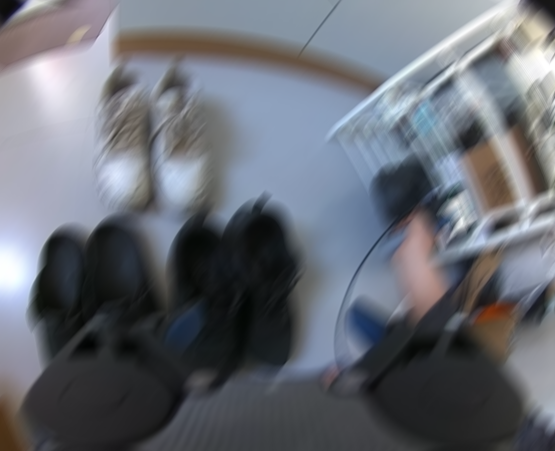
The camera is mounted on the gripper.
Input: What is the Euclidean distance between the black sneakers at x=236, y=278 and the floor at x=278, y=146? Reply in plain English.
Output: I get 0.350 metres.
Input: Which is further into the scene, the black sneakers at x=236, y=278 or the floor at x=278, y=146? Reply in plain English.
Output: The floor, by depth.
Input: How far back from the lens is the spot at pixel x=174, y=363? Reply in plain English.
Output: Looks like 0.066 metres.
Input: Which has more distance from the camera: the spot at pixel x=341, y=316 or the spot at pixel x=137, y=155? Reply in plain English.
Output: I think the spot at pixel x=341, y=316.
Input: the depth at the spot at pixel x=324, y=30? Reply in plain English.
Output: Close to 0.475 metres.
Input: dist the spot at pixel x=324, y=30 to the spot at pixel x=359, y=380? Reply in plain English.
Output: Just about 0.725 metres.
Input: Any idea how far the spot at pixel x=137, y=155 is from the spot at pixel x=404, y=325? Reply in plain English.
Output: 0.436 metres or so.
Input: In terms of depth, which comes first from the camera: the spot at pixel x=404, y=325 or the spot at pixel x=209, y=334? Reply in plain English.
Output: The spot at pixel x=404, y=325 is the nearer one.
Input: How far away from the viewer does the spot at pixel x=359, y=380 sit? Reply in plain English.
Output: It's about 0.059 metres away.
